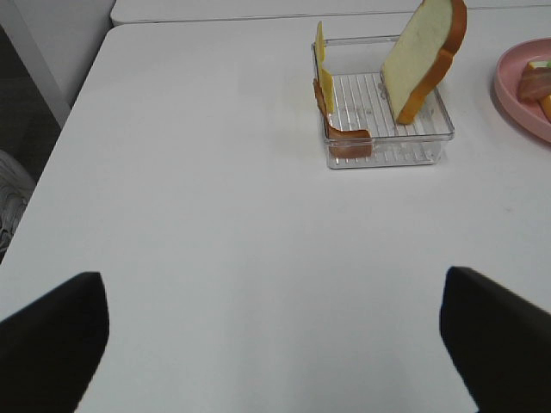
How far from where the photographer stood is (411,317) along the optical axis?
364 millimetres

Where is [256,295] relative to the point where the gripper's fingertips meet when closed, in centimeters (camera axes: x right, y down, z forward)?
(-1.6, 6.6, 26.3)

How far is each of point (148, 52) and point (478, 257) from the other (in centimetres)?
52.9

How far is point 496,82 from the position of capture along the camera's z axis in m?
0.54

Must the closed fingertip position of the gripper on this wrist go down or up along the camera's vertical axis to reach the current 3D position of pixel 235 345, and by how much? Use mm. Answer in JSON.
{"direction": "down", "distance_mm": 100}

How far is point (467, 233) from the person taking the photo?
0.42m

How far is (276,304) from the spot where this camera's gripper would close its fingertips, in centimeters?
26.6

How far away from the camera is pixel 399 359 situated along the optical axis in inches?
13.49

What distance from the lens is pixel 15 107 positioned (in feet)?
5.76

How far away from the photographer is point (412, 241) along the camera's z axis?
41.4 cm

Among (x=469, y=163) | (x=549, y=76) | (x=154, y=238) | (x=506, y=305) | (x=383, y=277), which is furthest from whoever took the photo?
(x=549, y=76)

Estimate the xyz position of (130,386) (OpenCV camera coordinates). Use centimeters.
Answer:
(-11.3, 15.8, 33.9)

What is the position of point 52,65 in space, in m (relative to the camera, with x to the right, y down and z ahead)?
(-0.292, -0.161, 0.567)

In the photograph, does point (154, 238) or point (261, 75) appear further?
point (261, 75)

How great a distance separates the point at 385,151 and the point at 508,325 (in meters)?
0.39

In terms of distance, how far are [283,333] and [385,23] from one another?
0.52 meters

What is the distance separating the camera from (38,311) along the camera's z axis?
0.09 metres

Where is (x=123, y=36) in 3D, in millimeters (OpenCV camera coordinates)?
(-239, -240, 680)

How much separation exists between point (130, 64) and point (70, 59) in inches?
3.17

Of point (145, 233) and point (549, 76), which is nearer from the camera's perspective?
point (145, 233)

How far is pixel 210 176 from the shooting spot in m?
0.48

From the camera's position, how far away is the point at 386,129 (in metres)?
0.52

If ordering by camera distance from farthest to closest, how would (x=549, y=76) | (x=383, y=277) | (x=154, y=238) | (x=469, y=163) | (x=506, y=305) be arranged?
1. (x=549, y=76)
2. (x=469, y=163)
3. (x=154, y=238)
4. (x=383, y=277)
5. (x=506, y=305)

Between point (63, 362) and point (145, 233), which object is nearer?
point (63, 362)

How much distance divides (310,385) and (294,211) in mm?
170

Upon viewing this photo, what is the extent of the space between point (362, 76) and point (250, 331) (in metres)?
0.38

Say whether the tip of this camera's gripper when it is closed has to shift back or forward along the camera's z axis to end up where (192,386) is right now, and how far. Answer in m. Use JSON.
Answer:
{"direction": "forward", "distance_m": 0.215}
